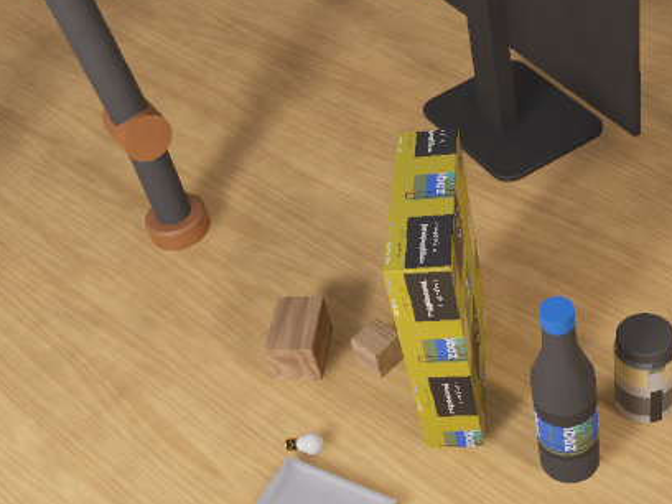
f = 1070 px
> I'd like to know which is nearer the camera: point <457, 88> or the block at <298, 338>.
The block at <298, 338>
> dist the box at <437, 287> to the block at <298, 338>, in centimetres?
29 cm
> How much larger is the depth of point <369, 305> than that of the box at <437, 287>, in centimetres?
34 cm
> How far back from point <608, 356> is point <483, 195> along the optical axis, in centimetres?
22 cm
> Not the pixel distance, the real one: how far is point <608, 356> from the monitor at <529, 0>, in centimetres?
43 cm
